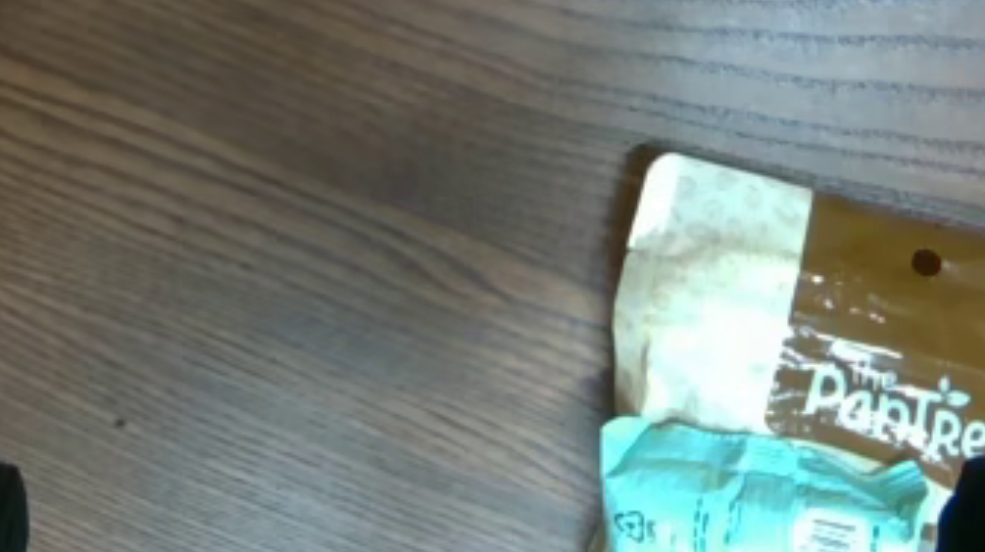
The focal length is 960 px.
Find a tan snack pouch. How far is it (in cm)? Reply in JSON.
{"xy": [839, 324], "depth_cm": 24.3}
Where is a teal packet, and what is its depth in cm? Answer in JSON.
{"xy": [763, 538], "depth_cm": 23.6}
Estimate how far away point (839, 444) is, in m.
0.240
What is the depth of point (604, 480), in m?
0.255
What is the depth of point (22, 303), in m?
0.291
